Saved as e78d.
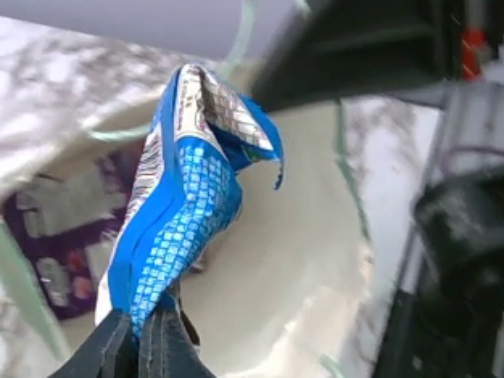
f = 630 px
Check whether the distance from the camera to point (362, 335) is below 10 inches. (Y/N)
N.

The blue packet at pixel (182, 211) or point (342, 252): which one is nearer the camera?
blue packet at pixel (182, 211)

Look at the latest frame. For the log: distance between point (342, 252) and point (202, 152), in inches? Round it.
10

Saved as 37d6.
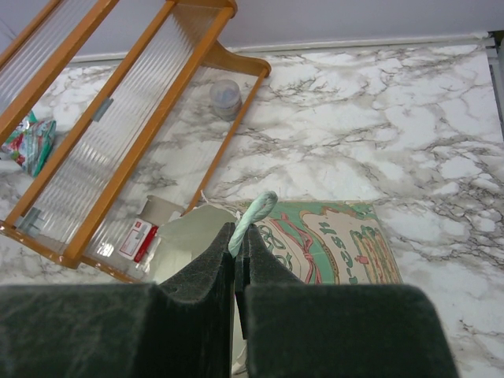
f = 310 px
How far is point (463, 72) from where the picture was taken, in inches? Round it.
22

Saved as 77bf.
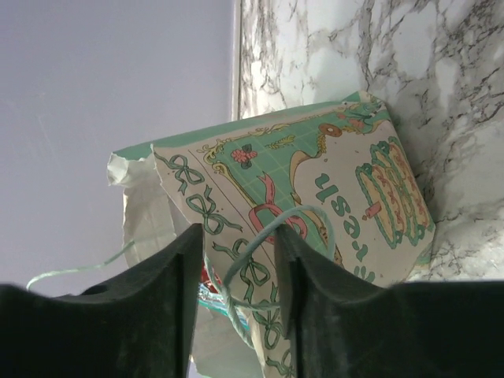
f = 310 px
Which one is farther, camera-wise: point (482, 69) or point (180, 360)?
point (482, 69)

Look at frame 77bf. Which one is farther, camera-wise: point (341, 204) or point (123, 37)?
point (123, 37)

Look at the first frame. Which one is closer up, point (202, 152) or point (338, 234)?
point (202, 152)

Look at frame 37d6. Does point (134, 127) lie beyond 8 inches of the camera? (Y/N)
Y.

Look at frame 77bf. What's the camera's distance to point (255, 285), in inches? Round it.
6

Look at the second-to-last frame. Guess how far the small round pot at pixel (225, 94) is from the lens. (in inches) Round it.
23

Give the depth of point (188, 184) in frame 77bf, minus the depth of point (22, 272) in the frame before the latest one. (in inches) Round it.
-16

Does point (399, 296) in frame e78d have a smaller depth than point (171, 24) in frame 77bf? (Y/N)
N.

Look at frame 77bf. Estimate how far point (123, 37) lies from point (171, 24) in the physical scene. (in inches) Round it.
3

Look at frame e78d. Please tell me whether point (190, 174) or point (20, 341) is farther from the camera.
point (20, 341)

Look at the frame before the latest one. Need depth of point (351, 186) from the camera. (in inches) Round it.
20

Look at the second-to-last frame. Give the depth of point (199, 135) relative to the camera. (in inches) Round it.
25

